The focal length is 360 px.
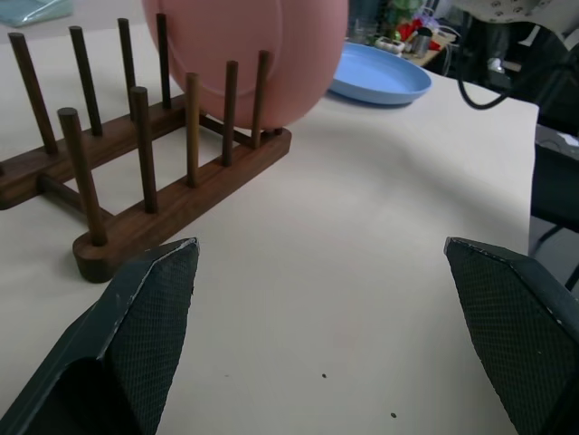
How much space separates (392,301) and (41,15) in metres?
0.58

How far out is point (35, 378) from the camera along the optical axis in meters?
0.06

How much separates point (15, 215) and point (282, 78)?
201 mm

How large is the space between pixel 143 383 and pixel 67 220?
20.2cm

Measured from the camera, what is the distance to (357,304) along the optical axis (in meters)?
0.22

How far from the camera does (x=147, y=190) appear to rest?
209 mm

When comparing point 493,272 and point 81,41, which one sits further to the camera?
point 81,41

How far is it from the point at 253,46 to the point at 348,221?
14.7cm

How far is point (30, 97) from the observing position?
0.22 meters

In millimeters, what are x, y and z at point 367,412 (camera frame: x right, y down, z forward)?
(37, 91, 167)

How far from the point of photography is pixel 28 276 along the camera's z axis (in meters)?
0.19

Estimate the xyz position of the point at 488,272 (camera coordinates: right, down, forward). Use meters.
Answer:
(0.046, 0.012, 0.082)

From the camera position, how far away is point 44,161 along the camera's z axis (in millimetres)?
243

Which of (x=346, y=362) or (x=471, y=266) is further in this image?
(x=346, y=362)

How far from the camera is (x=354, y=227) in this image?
10.69 inches

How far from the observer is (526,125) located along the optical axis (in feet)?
1.69

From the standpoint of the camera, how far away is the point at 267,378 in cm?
17.2

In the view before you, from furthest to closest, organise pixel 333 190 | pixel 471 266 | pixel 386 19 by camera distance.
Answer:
pixel 386 19
pixel 333 190
pixel 471 266

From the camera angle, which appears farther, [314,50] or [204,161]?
[204,161]

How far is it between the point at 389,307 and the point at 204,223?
0.13 meters

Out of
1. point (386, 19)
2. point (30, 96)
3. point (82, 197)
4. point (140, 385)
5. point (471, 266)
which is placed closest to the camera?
point (140, 385)

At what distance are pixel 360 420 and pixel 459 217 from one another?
20.6cm

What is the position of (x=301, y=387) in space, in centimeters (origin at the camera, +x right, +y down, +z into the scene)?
(0.6, 8.0, 17.1)
